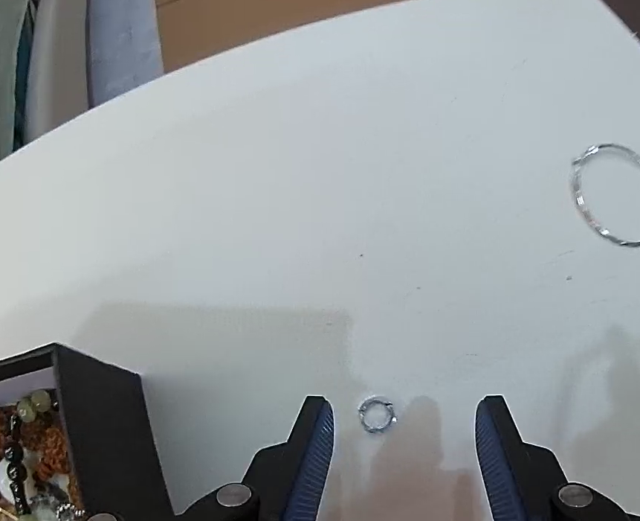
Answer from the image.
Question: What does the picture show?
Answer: A gripper's two black fingers reach over a white table with a small silver ring between them, a larger silver hoop at the right and a black box of beaded jewelry at the lower left.

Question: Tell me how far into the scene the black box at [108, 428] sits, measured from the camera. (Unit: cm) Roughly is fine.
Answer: That's 12 centimetres.

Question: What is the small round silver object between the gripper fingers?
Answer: a ring

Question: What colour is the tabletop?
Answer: white

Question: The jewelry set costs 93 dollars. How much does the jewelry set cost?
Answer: 93 dollars

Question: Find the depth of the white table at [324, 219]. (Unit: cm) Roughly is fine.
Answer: Its depth is about 18 centimetres.

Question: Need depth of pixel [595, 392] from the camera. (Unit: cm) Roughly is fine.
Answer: I'd say 15 centimetres.

